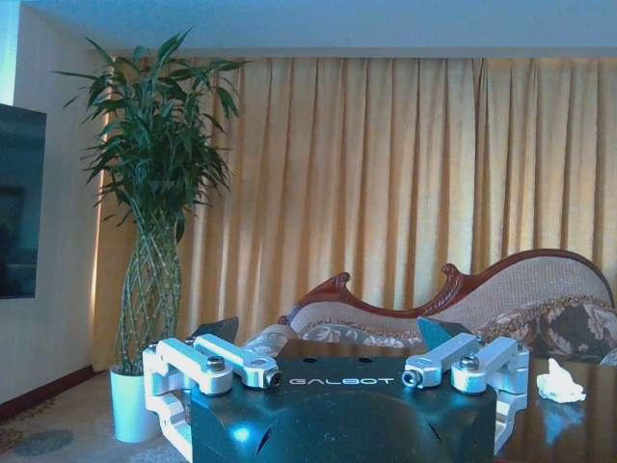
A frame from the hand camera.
> For the point at [592, 296] and the point at [443, 150], whose distance to the camera is larger?
The point at [443, 150]
> From the camera, how far is the point at [159, 37]?
~2.38m
> Next, the distance between the point at [269, 42] and the point at [443, 150].
~1.35m
> Range to the point at [603, 116]?
~2.49m
> The point at [424, 226]: less than 1.3m from camera?
Nope
> What's the depth to the point at [132, 24]?
~2.24m
